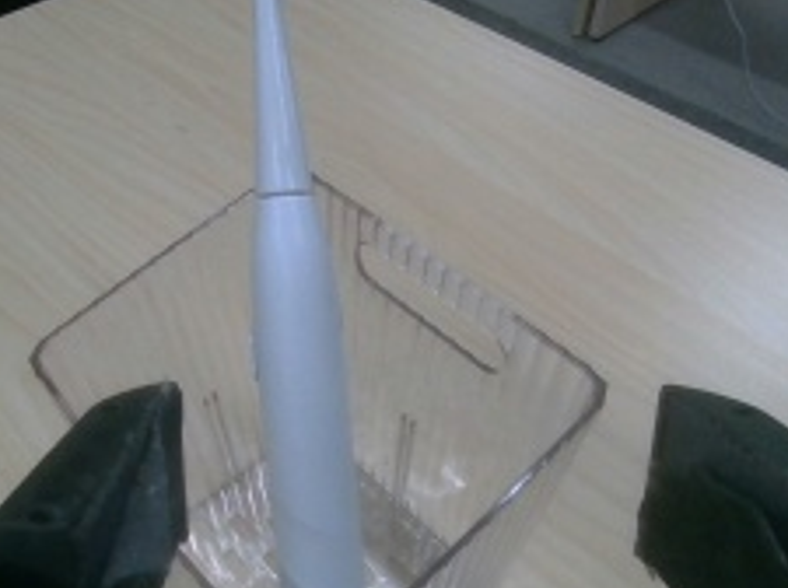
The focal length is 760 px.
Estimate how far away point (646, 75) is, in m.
1.445
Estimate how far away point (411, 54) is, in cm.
46.1
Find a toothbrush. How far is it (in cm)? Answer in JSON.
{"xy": [299, 383], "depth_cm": 19.7}
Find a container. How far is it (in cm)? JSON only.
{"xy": [516, 355], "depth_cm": 18.2}
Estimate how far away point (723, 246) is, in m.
0.358
